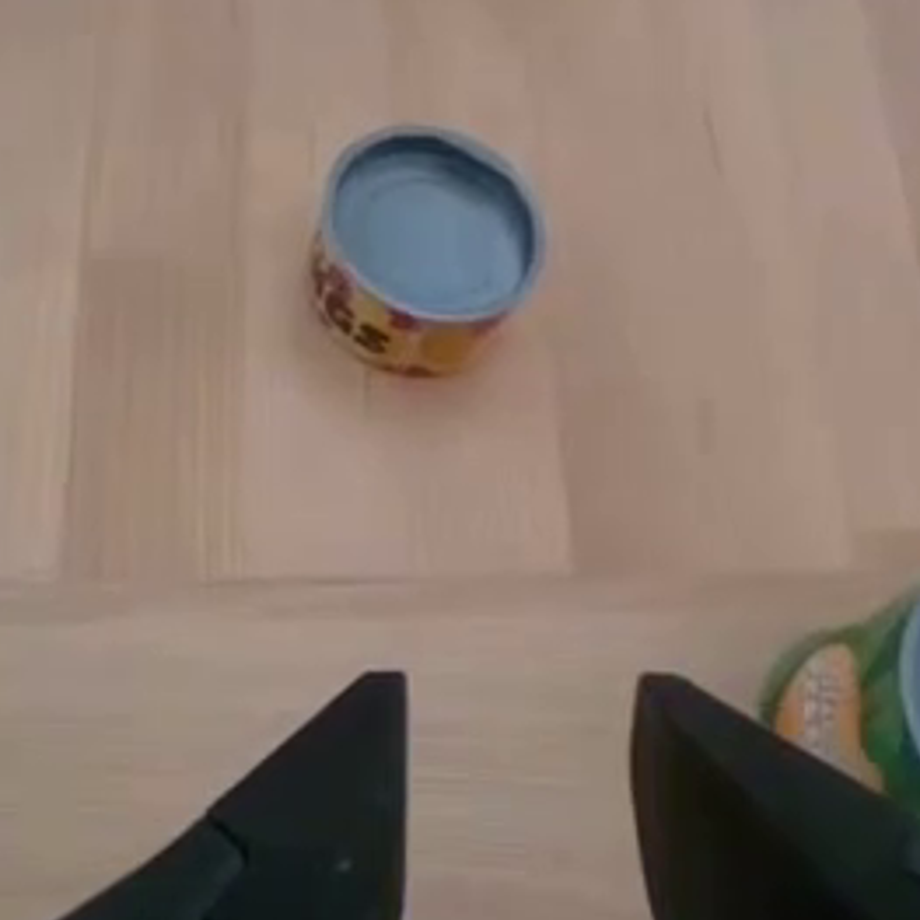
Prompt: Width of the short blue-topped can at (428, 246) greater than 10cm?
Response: no

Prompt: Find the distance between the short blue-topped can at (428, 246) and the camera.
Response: about 32cm

